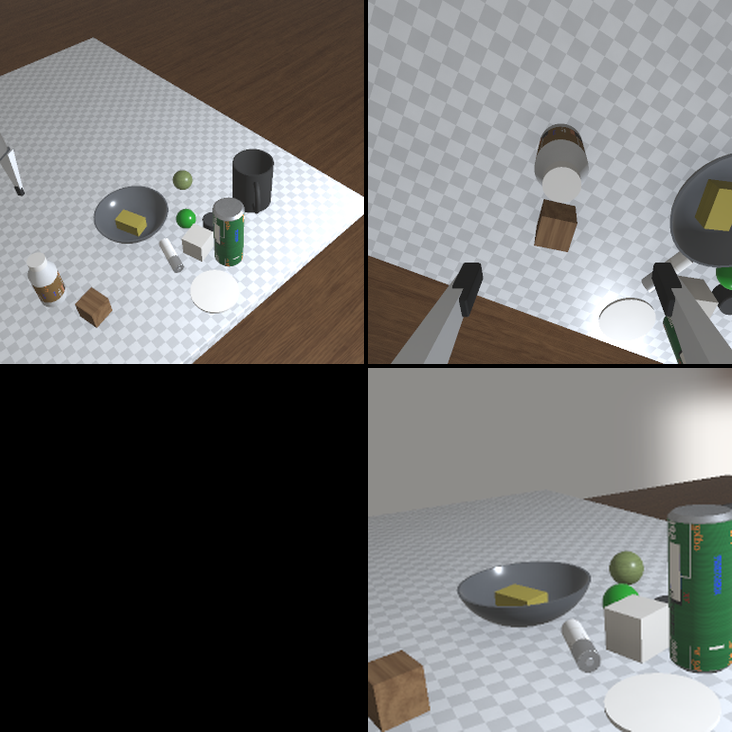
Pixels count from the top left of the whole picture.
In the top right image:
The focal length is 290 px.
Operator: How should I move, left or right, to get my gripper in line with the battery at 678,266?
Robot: right
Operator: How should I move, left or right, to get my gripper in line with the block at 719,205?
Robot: right
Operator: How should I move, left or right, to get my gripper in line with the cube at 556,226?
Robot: left
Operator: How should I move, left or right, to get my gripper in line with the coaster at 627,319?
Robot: right
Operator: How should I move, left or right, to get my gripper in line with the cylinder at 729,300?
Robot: right
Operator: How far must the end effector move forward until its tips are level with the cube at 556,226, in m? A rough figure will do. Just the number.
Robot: 0.18
